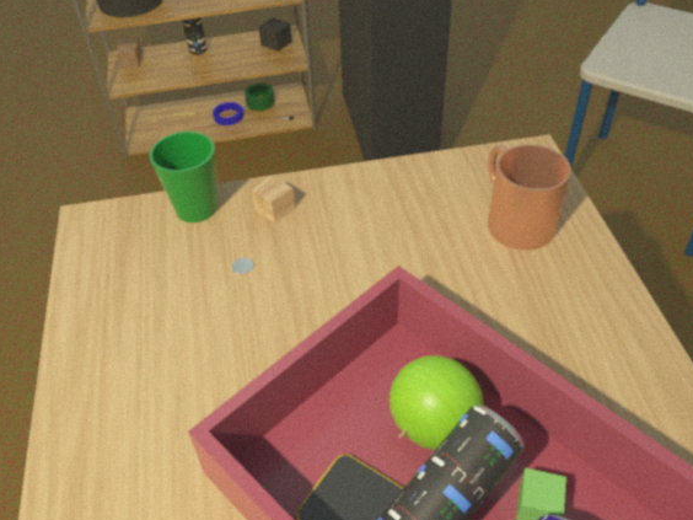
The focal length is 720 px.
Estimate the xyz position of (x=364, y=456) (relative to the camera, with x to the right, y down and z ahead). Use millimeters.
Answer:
(16, 179, 653)

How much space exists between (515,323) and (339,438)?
226 millimetres

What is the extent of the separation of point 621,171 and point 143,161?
152.7cm

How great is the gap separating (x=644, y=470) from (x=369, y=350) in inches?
10.81

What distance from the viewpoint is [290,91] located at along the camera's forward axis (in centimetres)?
257.9

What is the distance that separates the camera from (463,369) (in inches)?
24.74

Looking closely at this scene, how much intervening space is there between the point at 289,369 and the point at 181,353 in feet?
0.52

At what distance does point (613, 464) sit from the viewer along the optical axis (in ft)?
2.01

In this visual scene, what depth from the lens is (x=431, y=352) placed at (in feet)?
2.39

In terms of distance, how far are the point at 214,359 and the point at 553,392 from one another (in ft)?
1.10

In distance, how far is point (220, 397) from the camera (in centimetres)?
70.4

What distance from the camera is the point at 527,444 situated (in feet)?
2.15

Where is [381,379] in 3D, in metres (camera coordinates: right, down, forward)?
(0.035, 0.118, 0.709)

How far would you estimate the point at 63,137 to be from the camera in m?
2.46

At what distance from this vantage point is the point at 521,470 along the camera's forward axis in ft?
2.10

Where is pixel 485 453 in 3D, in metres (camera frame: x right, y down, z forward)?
(0.108, 0.150, 0.557)

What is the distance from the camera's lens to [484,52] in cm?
272.9
